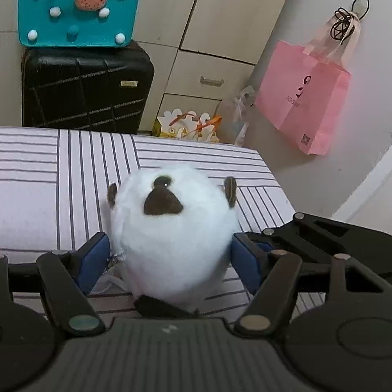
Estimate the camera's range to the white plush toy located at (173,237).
137 millimetres or so.
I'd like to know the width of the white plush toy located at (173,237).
64 millimetres
